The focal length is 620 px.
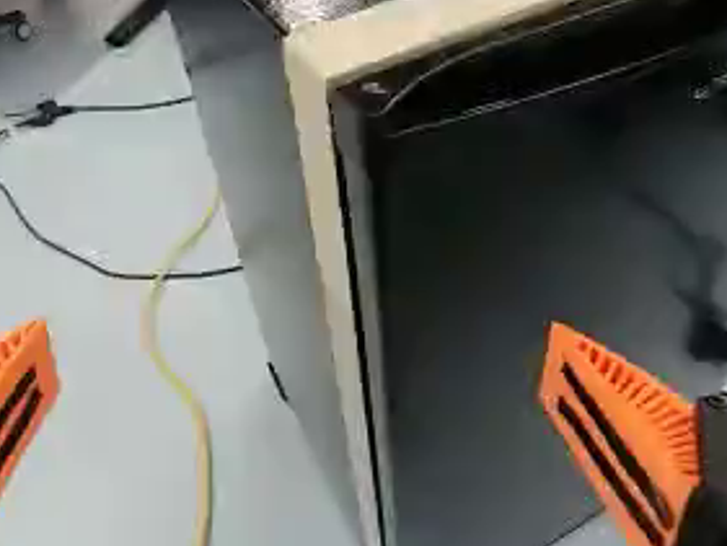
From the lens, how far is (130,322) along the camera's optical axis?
3.840ft

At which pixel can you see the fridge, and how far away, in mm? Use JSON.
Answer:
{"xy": [611, 262], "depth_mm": 447}

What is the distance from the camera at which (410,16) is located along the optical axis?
304mm

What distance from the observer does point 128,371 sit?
110.1 cm

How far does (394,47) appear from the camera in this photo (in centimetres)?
28.6

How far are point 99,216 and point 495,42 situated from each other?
1290 mm

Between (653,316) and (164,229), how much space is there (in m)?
1.06

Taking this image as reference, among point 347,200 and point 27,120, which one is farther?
point 27,120

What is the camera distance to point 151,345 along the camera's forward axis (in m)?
1.14

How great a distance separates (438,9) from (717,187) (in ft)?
0.85

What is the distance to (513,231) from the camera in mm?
363

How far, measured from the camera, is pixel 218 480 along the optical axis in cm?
96.1

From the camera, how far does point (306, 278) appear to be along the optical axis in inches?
19.33

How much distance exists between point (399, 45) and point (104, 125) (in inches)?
61.61

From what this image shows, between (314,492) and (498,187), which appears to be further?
(314,492)

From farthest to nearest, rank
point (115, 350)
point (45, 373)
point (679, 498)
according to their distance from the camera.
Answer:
point (115, 350)
point (45, 373)
point (679, 498)

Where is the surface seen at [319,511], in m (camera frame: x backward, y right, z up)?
(-0.928, -0.065, -0.343)

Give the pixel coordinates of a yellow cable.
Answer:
(203, 524)

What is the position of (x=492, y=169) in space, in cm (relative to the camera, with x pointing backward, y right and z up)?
(-31.7, 6.5, 5.3)
